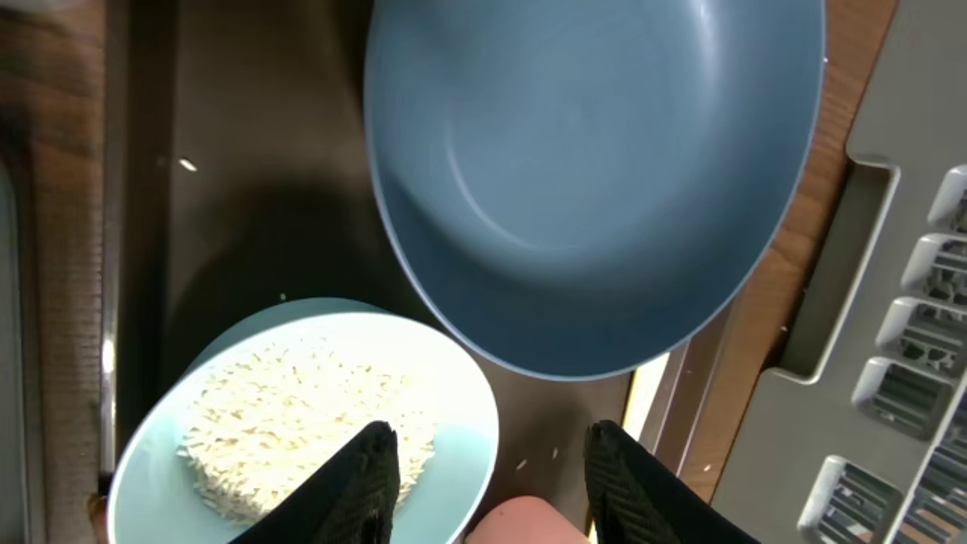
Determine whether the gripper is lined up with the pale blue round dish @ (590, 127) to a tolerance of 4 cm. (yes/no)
no

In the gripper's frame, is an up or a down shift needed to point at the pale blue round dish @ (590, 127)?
up

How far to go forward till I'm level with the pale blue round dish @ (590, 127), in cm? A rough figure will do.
16

